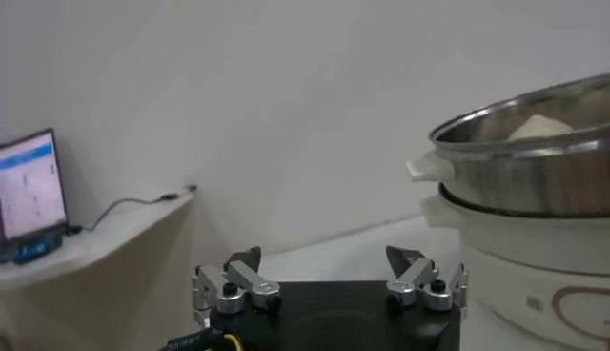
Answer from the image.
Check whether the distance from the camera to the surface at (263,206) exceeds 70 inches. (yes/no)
no
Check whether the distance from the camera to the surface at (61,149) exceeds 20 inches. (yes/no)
yes
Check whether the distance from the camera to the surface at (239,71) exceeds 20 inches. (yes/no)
yes
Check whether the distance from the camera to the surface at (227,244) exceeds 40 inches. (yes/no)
no
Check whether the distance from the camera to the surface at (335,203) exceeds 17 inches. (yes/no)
yes
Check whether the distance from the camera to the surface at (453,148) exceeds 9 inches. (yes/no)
yes
